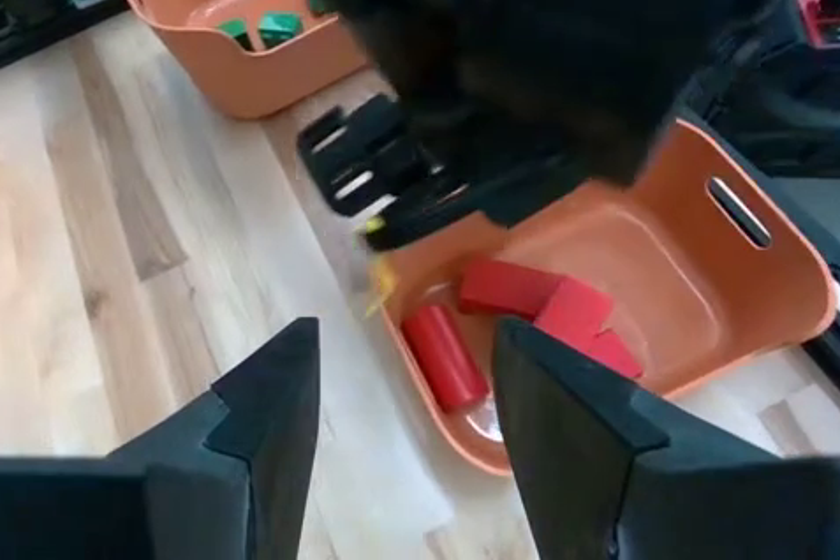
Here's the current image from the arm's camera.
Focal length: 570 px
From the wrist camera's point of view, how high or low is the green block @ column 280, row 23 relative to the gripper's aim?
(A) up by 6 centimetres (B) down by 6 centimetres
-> (A)
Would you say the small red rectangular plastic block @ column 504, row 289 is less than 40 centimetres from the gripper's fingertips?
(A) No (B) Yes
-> (B)
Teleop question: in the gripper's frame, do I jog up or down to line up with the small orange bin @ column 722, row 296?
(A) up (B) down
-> (B)
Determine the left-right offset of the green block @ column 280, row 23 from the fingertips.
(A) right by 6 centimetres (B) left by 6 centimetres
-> (B)
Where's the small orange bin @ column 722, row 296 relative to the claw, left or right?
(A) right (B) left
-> (A)
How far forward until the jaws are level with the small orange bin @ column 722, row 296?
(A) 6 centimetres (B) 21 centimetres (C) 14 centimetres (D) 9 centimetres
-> (B)
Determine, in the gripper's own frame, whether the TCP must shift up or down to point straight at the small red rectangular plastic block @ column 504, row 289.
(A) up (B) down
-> (B)
